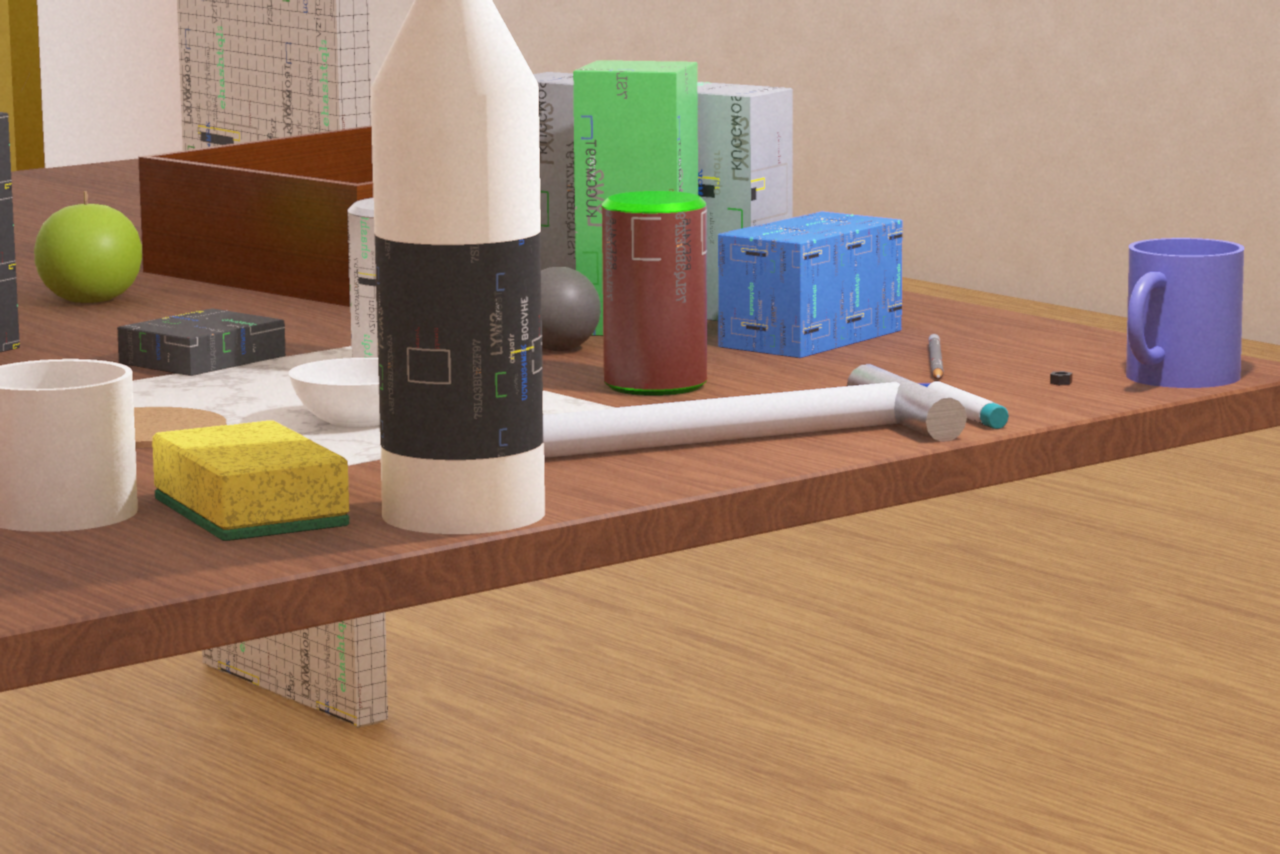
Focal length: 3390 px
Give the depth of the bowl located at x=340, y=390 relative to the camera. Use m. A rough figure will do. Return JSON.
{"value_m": 2.0}
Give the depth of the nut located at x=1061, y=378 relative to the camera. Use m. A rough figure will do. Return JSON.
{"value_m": 2.2}
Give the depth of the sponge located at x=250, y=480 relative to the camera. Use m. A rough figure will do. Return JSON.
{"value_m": 1.8}
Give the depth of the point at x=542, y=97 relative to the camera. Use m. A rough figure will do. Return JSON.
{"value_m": 2.4}
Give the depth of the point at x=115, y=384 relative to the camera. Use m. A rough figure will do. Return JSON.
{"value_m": 1.8}
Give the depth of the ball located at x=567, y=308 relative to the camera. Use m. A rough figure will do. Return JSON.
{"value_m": 2.3}
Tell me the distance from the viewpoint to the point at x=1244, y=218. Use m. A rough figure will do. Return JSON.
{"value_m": 5.6}
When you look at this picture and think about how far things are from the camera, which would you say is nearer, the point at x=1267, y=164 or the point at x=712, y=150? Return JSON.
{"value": "point at x=712, y=150"}
